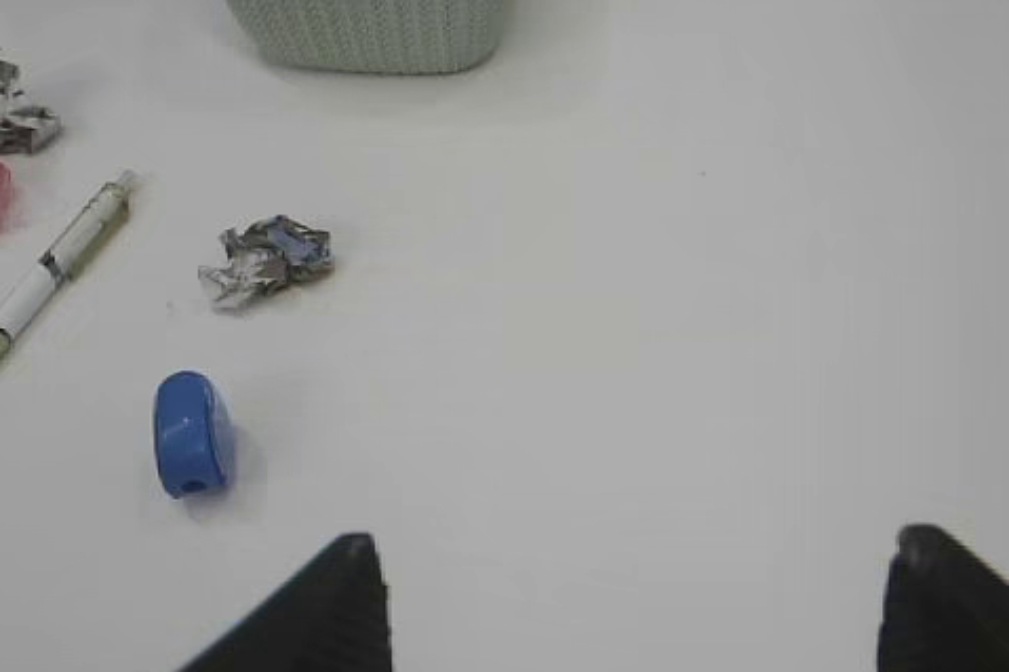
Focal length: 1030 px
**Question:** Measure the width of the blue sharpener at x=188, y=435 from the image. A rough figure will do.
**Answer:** 0.03 meters

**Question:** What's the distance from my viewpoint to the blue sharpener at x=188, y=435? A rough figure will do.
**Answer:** 0.35 meters

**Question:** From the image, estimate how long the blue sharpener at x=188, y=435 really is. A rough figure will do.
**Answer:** 0.04 meters

